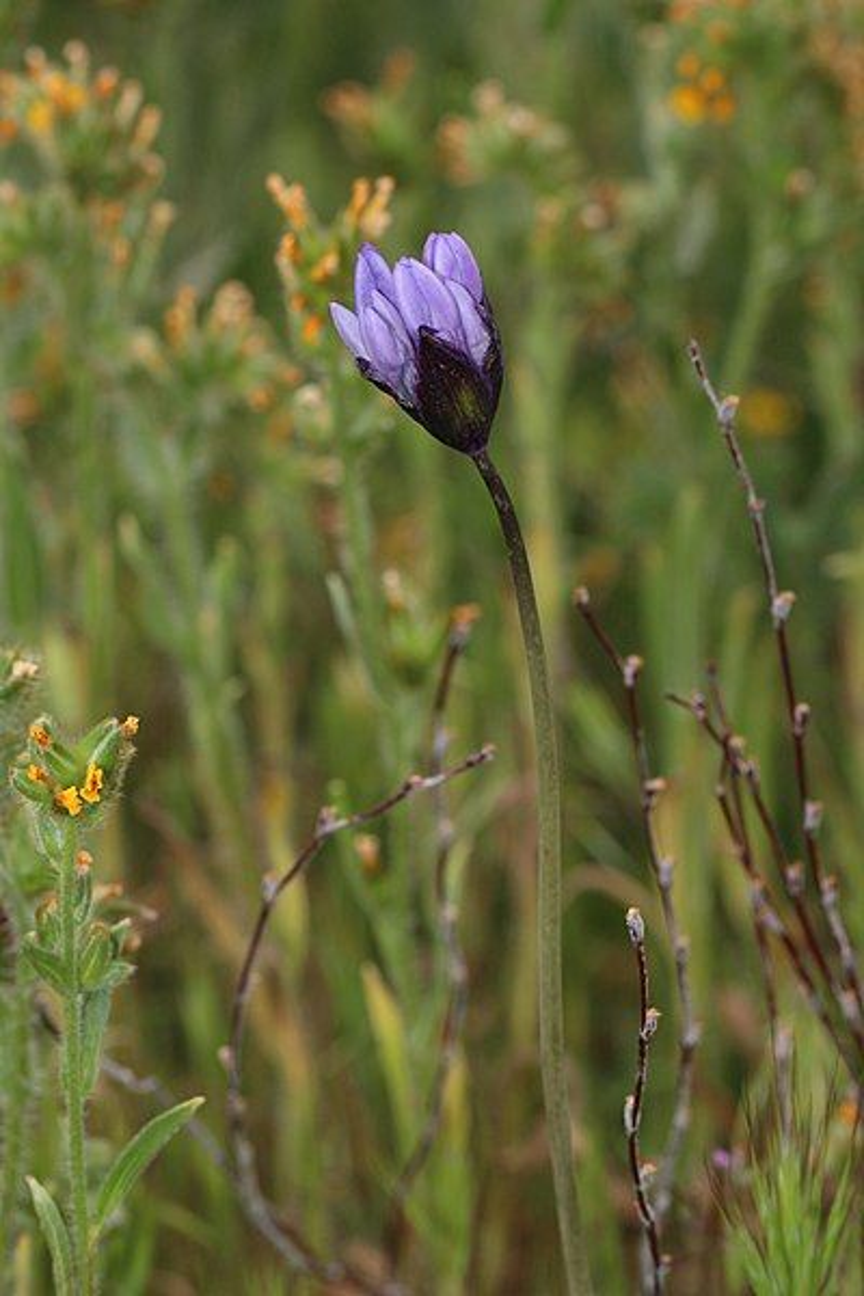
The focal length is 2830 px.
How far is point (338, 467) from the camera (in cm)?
44.1
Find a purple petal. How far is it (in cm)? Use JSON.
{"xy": [469, 322], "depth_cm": 31.2}
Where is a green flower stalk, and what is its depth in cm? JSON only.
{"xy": [461, 407], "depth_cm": 31.1}
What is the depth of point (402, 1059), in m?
0.419
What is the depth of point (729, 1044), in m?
0.491
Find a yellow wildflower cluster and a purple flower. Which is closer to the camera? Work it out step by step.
Yellow wildflower cluster: at (322, 245), depth ≈ 41.4 cm
Purple flower: at (428, 338), depth ≈ 31.0 cm
Comparison: 31.0 < 41.4
Closer: purple flower
